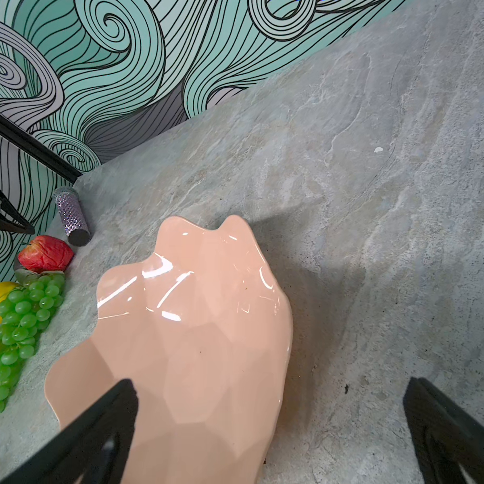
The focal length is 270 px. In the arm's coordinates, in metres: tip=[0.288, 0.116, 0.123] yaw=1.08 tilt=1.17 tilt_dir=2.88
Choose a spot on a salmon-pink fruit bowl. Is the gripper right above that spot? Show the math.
Salmon-pink fruit bowl: at (192, 333)
Going straight down, the gripper lands at: (352, 422)
Error right in the image ≈ -0.147 m
Error up in the image ≈ 0.078 m
Image right, in the arm's axes = (cos(yaw), sin(yaw)) = (cos(1.08), sin(1.08)) = (0.471, 0.882)
Image up, in the arm's axes = (-sin(yaw), cos(yaw)) = (-0.882, 0.471)
Move = error right × image right + error up × image up = -0.147 × (0.471, 0.882) + 0.078 × (-0.882, 0.471) = (-0.138, -0.093) m
Target = tip + move = (0.288, 0.116) + (-0.138, -0.093) = (0.150, 0.023) m
Length of the move = √((-0.138)² + (-0.093)²) = 0.166 m
Lined up (within 0.02 m)? 0.166 ≥ 0.02, so no
